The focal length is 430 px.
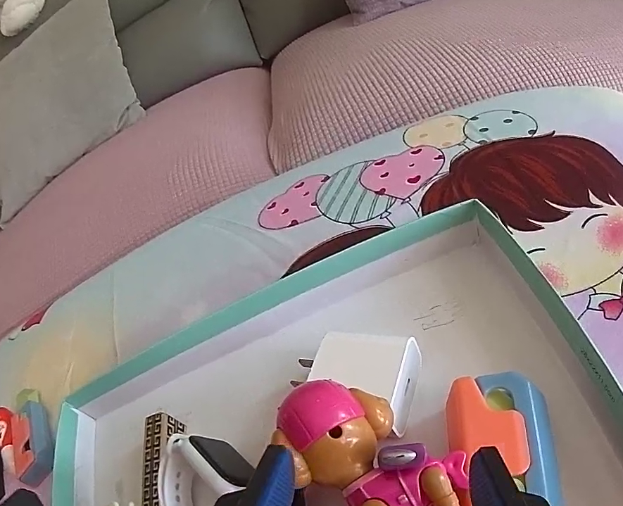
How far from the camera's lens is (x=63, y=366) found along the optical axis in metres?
0.33

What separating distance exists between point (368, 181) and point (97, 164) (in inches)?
22.13

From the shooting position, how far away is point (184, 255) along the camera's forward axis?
35.2 cm

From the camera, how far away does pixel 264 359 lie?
0.24m

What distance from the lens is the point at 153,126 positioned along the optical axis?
2.298 feet

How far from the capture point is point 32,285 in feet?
1.65

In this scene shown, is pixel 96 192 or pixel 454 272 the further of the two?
pixel 96 192

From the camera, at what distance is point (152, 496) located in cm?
18.1

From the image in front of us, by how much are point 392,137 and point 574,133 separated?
0.15 meters

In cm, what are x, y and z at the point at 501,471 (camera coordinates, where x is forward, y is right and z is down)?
(8.4, 4.4, 5.0)

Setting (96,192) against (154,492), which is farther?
(96,192)

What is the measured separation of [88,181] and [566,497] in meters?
0.73

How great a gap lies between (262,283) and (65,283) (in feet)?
1.04

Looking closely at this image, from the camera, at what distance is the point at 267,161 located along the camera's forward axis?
0.50 m

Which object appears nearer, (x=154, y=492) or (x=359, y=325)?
(x=154, y=492)

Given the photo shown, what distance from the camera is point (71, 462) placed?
227mm

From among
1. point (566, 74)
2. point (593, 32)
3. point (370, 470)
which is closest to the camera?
point (370, 470)

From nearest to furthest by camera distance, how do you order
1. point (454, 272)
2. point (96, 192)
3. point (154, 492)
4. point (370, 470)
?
point (370, 470) < point (154, 492) < point (454, 272) < point (96, 192)

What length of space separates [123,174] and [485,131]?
1.618 ft

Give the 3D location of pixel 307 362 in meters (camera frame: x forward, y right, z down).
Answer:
(0.222, -0.002, 0.057)

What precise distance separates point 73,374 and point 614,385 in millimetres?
366

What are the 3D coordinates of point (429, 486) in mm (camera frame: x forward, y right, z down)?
(123, 37, 76)

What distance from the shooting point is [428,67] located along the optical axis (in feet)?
1.46
